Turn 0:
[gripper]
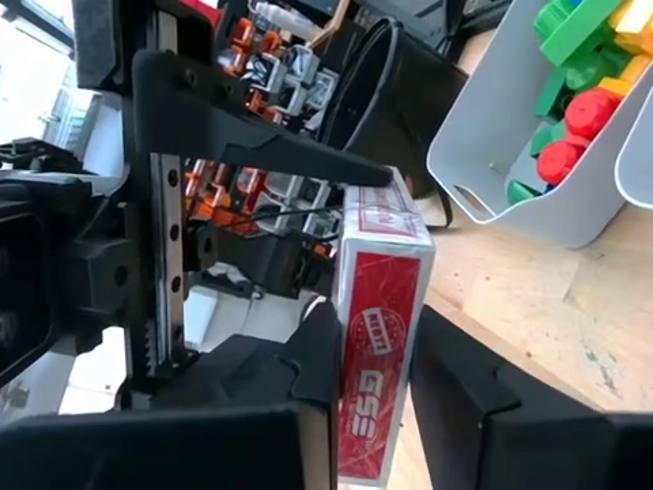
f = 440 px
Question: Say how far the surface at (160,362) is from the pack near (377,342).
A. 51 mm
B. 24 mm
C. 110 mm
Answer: C

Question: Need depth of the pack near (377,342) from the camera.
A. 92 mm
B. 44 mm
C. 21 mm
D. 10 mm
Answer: A

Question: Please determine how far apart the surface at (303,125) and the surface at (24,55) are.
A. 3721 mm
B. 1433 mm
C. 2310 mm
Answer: C

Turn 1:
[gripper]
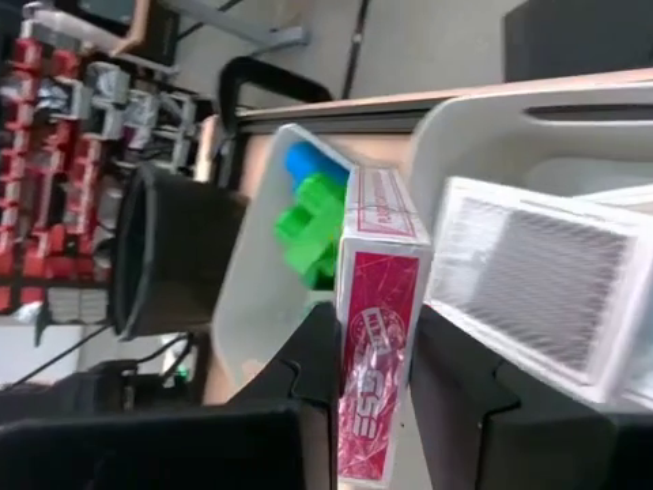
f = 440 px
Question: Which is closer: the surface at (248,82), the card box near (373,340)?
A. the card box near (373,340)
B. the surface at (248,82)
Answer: A

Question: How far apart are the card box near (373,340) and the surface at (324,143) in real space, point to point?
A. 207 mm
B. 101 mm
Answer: A

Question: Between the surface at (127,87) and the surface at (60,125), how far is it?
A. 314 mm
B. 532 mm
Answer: A

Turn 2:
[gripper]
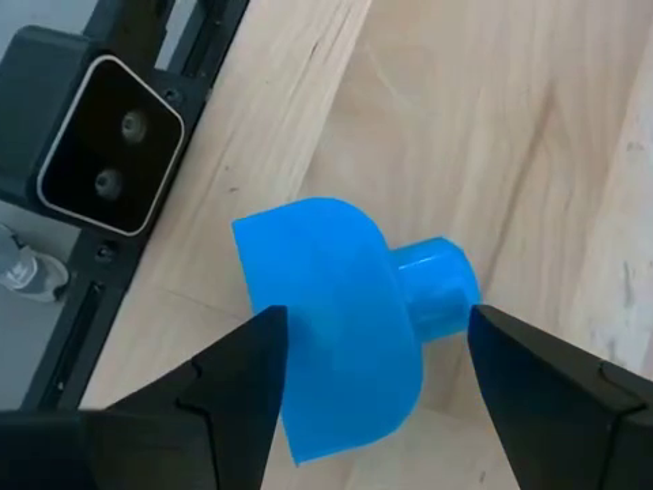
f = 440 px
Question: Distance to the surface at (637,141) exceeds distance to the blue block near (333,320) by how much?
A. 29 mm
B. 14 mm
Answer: A

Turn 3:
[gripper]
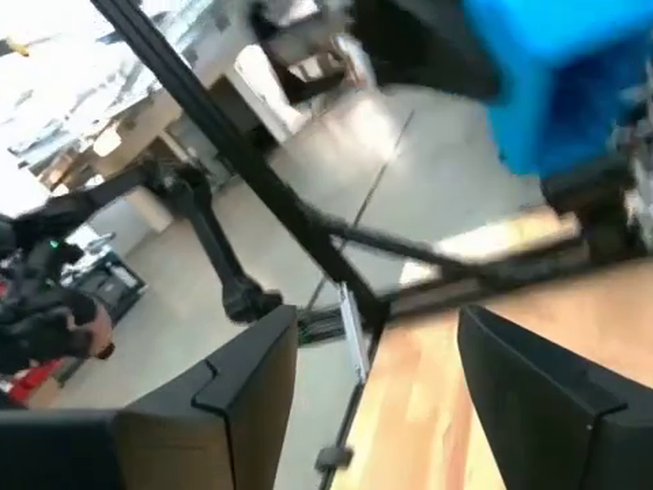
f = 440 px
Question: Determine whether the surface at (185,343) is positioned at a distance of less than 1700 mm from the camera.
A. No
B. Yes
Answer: A

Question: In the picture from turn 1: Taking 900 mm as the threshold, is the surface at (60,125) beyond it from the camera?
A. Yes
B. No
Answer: A

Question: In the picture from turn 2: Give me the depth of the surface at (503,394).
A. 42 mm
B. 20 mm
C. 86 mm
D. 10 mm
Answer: C

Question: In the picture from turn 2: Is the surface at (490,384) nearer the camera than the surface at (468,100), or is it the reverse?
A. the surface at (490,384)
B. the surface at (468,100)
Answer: A

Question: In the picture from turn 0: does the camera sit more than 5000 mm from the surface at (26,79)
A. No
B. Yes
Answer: A

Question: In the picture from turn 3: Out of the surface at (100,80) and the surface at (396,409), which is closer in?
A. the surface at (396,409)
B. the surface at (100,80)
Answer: A

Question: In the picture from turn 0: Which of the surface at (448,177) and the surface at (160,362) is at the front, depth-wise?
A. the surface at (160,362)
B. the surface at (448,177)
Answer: A

